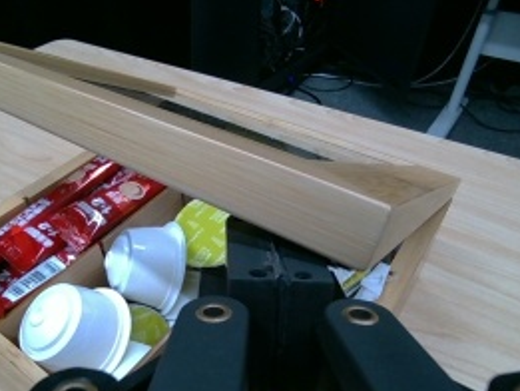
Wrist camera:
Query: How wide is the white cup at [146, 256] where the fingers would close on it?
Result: It measures about 4.2 cm.
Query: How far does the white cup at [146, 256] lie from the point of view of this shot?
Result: Around 22.5 cm.
